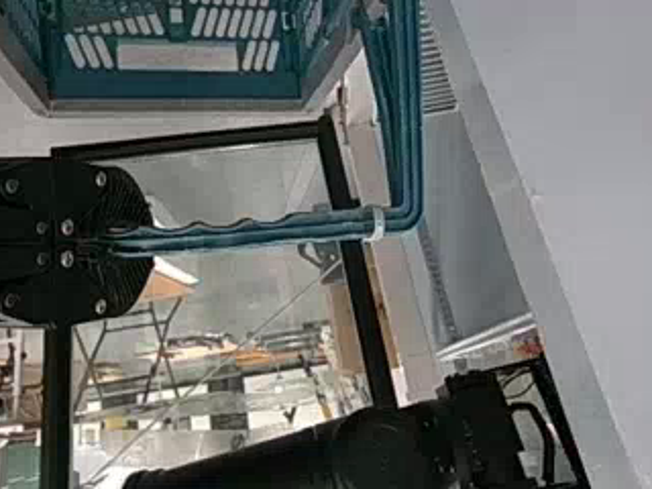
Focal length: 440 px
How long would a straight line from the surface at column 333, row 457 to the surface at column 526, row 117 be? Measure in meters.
0.265
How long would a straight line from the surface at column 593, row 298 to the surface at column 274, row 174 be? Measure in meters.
0.689
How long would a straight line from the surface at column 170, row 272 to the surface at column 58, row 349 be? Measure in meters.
0.223
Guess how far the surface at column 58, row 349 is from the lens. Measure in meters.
0.691
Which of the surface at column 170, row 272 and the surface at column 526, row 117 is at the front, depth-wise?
surface at column 526, row 117
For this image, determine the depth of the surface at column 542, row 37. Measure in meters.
0.314
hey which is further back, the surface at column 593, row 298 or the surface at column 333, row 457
surface at column 333, row 457
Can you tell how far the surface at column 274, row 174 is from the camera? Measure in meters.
0.868
